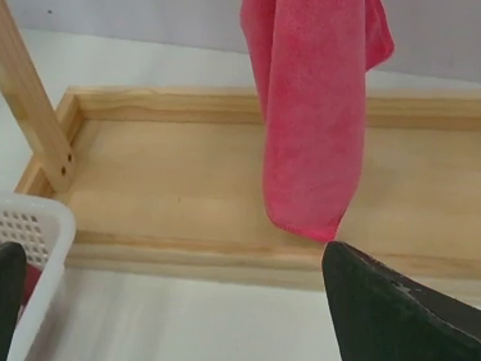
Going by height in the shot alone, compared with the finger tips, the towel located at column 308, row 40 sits higher.
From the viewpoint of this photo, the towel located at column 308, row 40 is 31.2 cm away.
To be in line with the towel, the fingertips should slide 8.1 cm to the right.
